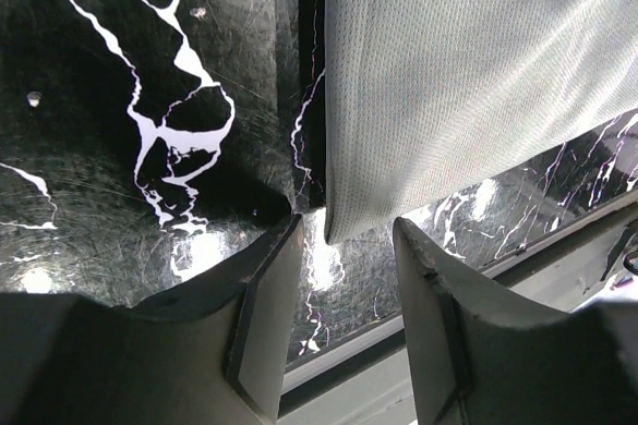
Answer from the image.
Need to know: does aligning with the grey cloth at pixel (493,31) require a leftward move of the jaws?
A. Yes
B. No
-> B
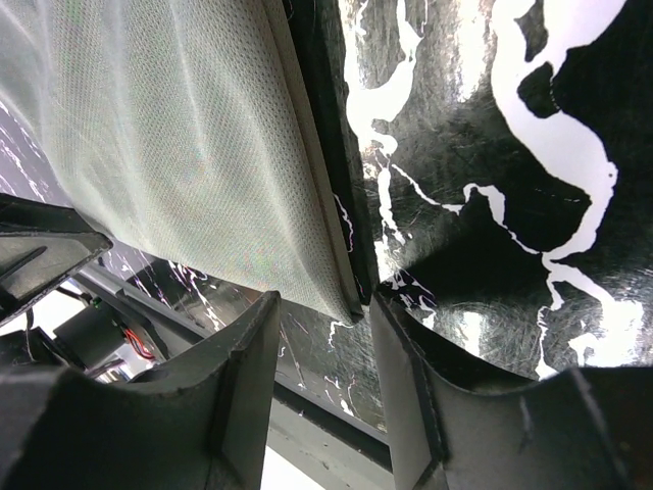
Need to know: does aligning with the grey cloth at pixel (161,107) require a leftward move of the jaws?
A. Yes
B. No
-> A
